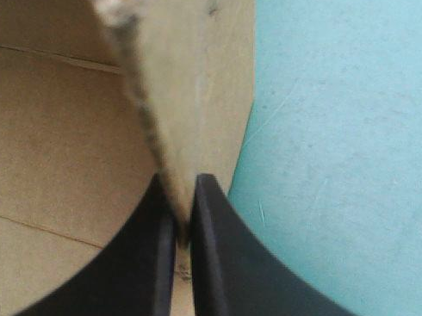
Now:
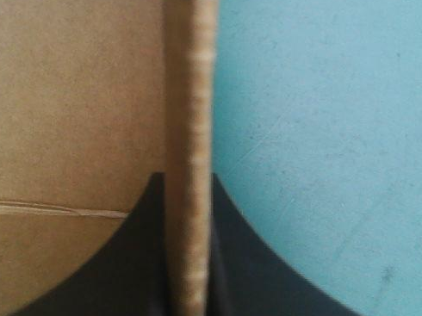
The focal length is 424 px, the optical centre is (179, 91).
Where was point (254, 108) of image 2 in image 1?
[265, 71]
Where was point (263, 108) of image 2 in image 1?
[276, 70]
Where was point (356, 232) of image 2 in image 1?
[419, 218]
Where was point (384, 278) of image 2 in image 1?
out of view
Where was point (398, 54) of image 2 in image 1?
out of view
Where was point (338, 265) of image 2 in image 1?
[401, 266]
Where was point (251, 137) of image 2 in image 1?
[265, 106]
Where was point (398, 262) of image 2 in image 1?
out of view
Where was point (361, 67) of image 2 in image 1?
[395, 12]
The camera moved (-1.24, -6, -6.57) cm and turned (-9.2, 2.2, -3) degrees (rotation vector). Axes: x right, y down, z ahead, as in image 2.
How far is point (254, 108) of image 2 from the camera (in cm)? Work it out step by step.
Match in image 1: (265, 71)
Lens distortion: small
Without the rotation = (265, 71) rotated by (9.2, -2.2, 3) degrees = (252, 6)
Parallax in y = 6 - 108 = -102 px
Pixels from centre = 6 - 91 = -85 px
Depth = (focal length × move down - pixels from centre × move ahead) / parallax = (424 × (-6) - (-85) × (-6.57)) / (-102) = (-2544 - 558.45) / (-102) = -3102.45 / (-102) = 30.4 cm
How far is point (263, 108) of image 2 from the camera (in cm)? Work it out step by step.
Match in image 1: (276, 70)
Lens distortion: small
Without the rotation = (276, 70) rotated by (9.2, -2.2, 3) degrees = (264, 6)
Parallax in y = 6 - 108 = -102 px
Pixels from centre = 6 - 91 = -85 px
Depth = (focal length × move down - pixels from centre × move ahead) / parallax = (424 × (-6) - (-85) × (-6.57)) / (-102) = (-2544 - 558.45) / (-102) = -3102.45 / (-102) = 30.4 cm
